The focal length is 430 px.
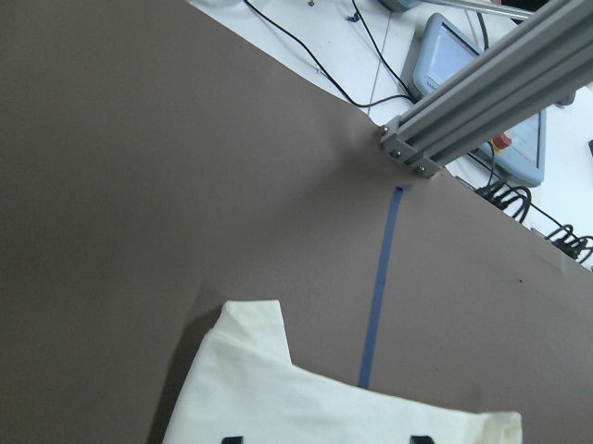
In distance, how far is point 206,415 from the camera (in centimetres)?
27.3

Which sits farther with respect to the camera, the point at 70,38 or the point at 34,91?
the point at 70,38

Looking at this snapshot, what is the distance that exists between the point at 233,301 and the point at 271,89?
7.58 inches

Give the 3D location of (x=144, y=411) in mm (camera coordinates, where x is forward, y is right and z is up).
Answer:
(255, -91, -111)

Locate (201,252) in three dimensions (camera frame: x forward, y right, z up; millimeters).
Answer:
(303, -67, -19)

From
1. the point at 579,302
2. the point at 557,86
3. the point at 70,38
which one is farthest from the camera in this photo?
the point at 579,302

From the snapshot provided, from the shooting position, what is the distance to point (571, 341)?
540mm

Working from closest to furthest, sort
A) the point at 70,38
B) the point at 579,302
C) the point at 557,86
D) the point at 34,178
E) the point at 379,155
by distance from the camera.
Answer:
the point at 34,178 < the point at 70,38 < the point at 557,86 < the point at 379,155 < the point at 579,302

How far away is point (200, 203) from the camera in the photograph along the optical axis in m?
0.314

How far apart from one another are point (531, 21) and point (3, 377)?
426mm

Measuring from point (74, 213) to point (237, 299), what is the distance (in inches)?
4.73

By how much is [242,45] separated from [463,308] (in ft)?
1.094

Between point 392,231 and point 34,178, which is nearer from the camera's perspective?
point 34,178

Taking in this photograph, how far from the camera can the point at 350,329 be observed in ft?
1.166

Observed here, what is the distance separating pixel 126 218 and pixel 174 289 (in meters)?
0.056

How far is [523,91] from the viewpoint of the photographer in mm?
364

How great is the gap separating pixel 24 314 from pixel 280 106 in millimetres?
252

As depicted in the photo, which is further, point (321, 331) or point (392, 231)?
point (392, 231)

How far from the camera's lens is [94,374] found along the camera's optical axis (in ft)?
0.806

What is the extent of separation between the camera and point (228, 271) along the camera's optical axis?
12.20 inches

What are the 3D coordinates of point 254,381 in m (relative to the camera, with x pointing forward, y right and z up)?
(0.297, -0.029, -0.108)

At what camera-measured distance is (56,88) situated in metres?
0.281

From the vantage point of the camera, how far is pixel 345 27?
2.076ft
